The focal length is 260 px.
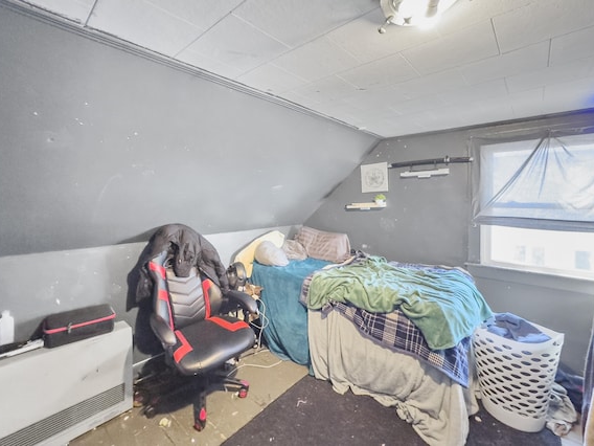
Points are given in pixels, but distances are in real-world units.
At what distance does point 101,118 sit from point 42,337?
59.1 inches

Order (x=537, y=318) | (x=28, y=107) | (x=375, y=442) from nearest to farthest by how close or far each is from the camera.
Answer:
(x=28, y=107), (x=375, y=442), (x=537, y=318)

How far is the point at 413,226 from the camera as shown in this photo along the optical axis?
3123 millimetres

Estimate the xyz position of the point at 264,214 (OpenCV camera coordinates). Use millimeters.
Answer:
(-416, -109, 3170)

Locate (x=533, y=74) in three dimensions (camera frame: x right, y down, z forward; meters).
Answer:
(1.39, -0.87, 1.58)

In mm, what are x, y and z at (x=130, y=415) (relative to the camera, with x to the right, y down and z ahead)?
(-1179, 1351, 1769)

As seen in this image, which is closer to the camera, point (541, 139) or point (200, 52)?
point (200, 52)

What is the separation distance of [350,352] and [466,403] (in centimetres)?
81

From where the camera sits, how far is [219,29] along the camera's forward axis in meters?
1.08

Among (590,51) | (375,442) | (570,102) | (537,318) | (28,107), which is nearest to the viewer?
(28,107)

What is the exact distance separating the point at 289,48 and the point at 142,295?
1.89 metres

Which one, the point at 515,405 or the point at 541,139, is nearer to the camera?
the point at 515,405

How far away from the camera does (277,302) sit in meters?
2.53

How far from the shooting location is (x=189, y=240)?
6.75ft

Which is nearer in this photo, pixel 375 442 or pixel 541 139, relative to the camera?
pixel 375 442

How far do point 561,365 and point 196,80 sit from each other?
12.0ft

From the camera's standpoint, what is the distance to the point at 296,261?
3.14 m

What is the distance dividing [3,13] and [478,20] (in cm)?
181

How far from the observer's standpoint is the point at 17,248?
159 cm

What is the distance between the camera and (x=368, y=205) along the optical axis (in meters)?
3.39

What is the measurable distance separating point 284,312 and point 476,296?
1597 millimetres

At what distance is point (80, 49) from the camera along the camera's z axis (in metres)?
1.09

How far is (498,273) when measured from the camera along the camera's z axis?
2.63m
